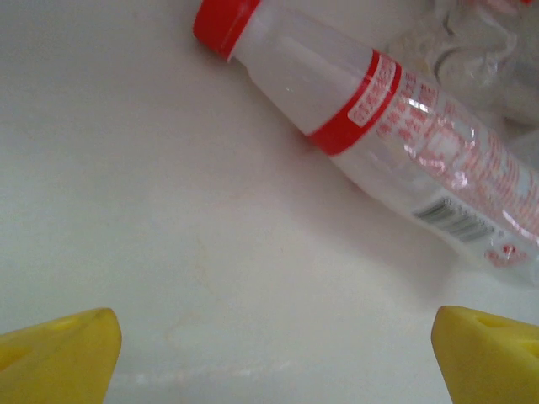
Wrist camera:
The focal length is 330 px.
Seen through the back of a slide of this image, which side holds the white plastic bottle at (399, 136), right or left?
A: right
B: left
B
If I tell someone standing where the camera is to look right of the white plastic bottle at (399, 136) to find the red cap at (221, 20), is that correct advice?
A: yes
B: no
B
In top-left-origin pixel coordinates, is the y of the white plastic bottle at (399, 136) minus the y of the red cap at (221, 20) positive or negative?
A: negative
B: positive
B
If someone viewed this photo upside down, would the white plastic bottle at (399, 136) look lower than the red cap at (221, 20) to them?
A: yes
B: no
B
